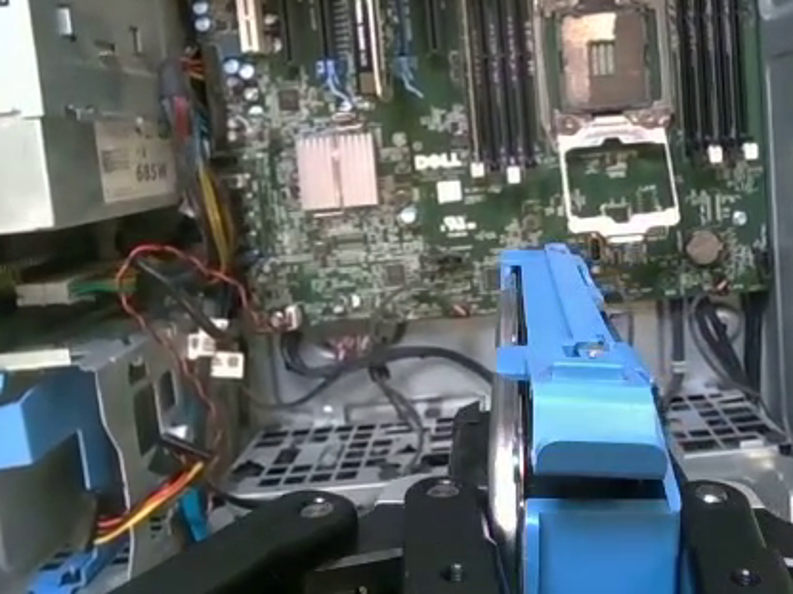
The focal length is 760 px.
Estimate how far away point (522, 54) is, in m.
0.441
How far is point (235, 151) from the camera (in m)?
0.445
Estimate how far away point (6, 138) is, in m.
0.298
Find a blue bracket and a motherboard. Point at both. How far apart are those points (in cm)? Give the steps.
Blue bracket: pixel (14, 432), depth ≈ 31.7 cm
Motherboard: pixel (478, 23), depth ≈ 43.8 cm
Offset in the image plane ≈ 28.1 cm
Depth offset = 43.8 − 31.7 = 12.1 cm
Straight-line distance = √(offset in the image plane² + depth offset²) = √(28.1² + 12.1²) = 30.6 cm
